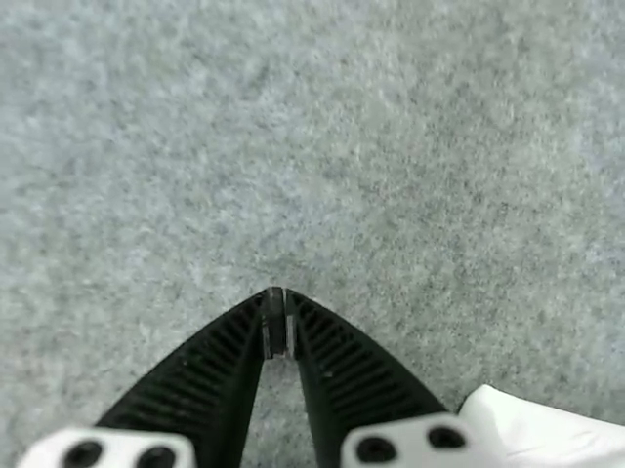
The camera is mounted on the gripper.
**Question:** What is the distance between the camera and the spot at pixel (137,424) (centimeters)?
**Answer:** 8.1 cm

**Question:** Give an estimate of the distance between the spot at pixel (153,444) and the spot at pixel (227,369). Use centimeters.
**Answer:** 2.6 cm

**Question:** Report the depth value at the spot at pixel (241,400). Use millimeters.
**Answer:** 98 mm

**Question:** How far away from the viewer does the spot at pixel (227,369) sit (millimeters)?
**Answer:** 97 mm

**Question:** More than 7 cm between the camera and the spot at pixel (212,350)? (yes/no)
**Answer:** yes

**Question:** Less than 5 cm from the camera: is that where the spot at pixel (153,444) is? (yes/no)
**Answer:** no

